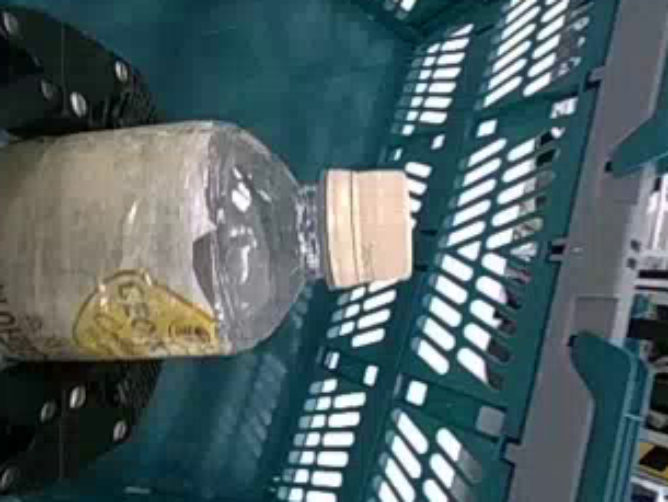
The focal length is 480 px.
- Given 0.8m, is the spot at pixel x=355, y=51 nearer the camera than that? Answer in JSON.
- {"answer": true}
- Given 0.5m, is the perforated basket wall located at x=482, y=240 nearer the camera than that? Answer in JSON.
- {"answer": true}
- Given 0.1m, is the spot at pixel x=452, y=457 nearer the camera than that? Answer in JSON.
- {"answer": false}
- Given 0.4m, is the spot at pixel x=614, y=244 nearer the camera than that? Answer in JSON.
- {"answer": true}
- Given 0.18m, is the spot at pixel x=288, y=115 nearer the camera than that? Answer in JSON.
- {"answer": false}
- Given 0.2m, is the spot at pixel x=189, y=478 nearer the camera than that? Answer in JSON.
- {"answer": false}
